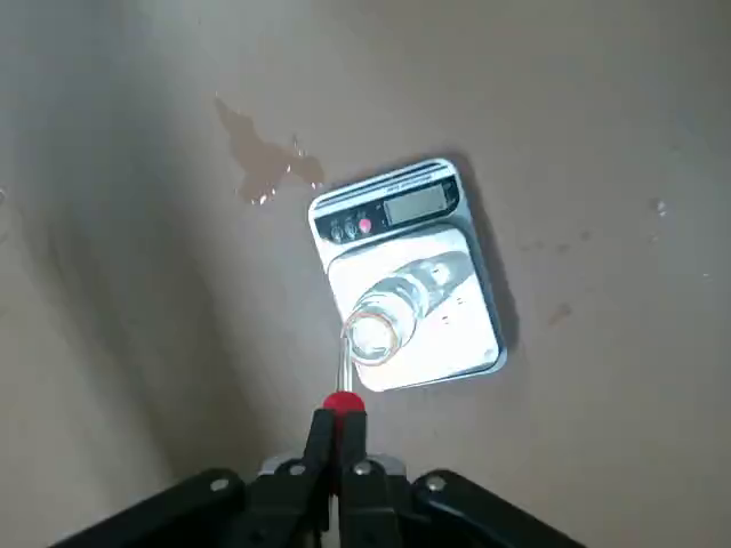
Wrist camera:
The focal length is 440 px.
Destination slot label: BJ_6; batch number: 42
Give me the depth of the small grey display at column 416, row 206. Give it in millimetres. Leave out the unit. 400
how long is the silver-grey rectangular electronic balance at column 474, row 349 actually, not in the image
Give it in millimetres. Leave out the unit. 205
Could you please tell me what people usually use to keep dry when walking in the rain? An umbrella or a raincoat
Let's figure out how wide the silver-grey rectangular electronic balance at column 474, row 349 is. Give it in millimetres. Leave out the unit. 143
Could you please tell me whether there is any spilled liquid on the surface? Yes, there is some spilled liquid on the surface.
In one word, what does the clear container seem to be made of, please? Glass
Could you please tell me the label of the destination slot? The destination slot label is BJ_6.
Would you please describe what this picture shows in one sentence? A black gripper holds a red-topped tool with a clear tip next to a small clear glass container on a silver digital scale, with some liquid spilled on the surface nearby.
